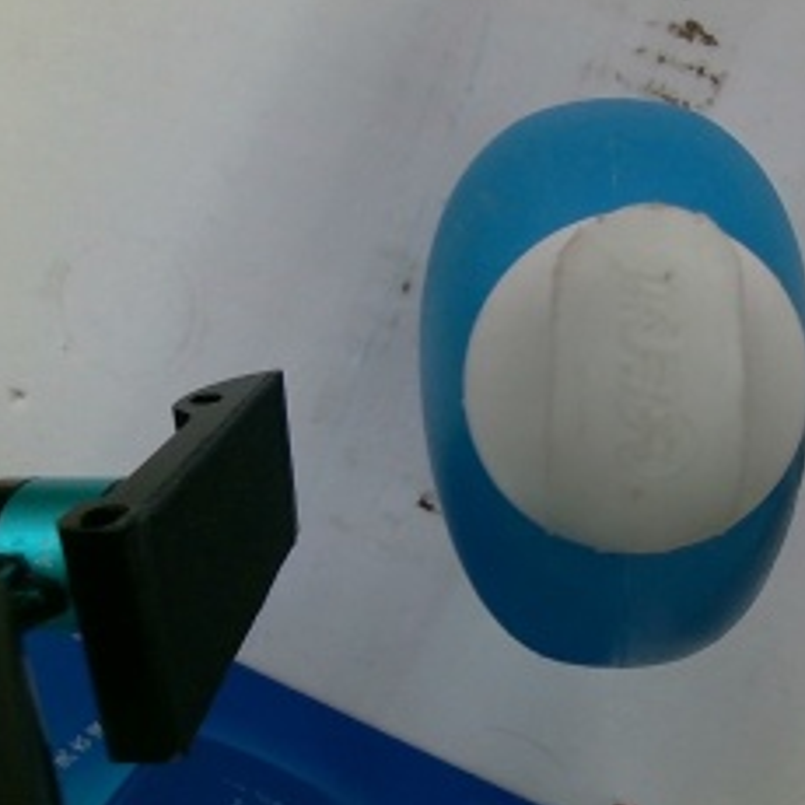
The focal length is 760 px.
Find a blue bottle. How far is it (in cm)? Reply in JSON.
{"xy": [617, 355], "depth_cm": 6.2}
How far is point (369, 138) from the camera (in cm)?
25.7
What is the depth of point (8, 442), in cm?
27.9
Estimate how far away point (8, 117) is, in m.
0.265
